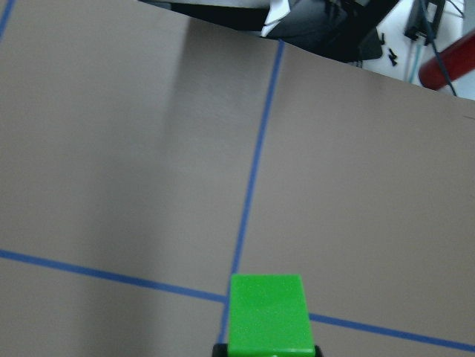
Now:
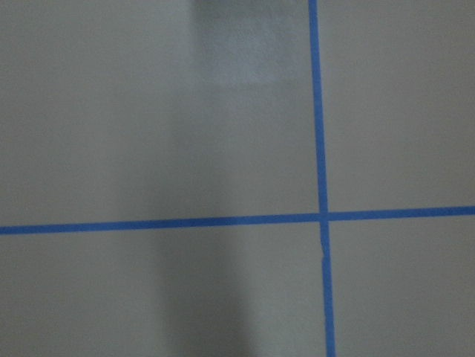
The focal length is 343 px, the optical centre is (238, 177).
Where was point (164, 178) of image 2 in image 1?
[107, 236]
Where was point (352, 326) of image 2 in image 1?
out of view
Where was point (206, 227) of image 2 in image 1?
[131, 287]
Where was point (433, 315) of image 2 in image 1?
out of view
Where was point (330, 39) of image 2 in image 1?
[269, 161]
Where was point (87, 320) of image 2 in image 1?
out of view
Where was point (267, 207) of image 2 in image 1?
[186, 281]
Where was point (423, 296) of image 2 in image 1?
out of view
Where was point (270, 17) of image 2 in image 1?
[229, 130]
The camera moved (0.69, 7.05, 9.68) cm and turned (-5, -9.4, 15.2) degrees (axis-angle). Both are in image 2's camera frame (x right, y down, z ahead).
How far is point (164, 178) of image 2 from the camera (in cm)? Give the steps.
In image 1: (107, 236)
Lens distortion: small
With the camera's turn undone = (107, 236) rotated by (5, 9.4, -15.2) degrees = (184, 227)
Parallax in y = 227 - 178 = 49 px
Pixels from centre = 227 - 177 = 50 px
Depth = (focal length × move down - pixels from centre × move ahead) / parallax = (343 × 7.05 - 50 × 9.68) / 49 = (2418.15 - 484) / 49 = 1934.15 / 49 = 39.5 cm
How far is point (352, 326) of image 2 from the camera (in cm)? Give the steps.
In image 1: out of view, so can't triangulate
Estimated depth ≈ 37.2 cm
